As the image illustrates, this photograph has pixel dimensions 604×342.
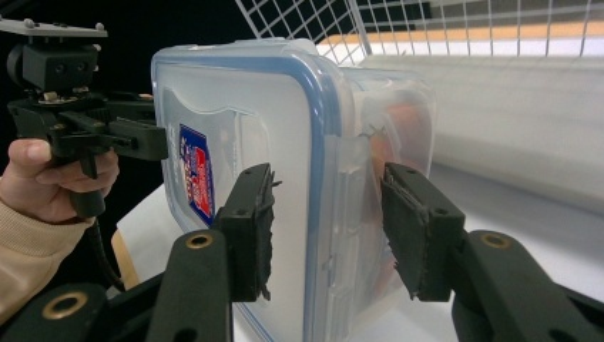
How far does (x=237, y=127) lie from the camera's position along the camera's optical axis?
0.145 metres

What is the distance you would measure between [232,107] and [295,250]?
0.247 ft

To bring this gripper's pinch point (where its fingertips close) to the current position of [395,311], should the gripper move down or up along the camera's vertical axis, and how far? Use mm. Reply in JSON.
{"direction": "down", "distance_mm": 94}

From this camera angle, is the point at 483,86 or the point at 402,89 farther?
the point at 483,86

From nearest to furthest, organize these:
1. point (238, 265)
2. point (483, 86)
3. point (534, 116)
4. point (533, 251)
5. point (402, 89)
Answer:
point (238, 265)
point (402, 89)
point (533, 251)
point (534, 116)
point (483, 86)

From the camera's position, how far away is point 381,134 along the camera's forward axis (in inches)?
3.76

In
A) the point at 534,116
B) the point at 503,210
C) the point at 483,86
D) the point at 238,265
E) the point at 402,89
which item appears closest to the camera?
the point at 238,265

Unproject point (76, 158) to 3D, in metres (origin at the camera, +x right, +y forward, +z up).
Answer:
(-0.180, 0.245, 0.009)

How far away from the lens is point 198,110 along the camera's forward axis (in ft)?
0.599

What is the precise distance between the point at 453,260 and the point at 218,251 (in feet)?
0.169

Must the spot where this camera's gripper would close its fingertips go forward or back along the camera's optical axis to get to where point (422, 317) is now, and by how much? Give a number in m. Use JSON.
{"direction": "forward", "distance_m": 0.097}

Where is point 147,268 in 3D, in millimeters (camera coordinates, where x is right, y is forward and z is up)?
(-201, 402, -128)

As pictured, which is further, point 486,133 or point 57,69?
point 486,133

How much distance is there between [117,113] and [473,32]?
415 millimetres

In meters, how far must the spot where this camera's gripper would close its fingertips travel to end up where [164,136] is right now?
0.151

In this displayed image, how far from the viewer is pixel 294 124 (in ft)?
0.309

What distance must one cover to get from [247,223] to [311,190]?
0.086 ft

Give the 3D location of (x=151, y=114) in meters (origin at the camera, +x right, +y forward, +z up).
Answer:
(-0.130, 0.268, 0.049)

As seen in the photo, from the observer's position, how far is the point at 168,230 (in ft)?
1.426

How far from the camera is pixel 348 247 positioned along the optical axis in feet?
0.317

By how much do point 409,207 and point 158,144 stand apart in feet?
0.619

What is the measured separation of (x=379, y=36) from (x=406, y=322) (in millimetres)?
431

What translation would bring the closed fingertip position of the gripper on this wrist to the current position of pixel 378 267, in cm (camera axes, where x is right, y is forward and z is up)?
(2.0, 0.2, -2.9)

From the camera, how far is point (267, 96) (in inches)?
4.13

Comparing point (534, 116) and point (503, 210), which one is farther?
point (534, 116)

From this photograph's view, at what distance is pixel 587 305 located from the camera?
0.059m

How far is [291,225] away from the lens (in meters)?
0.103
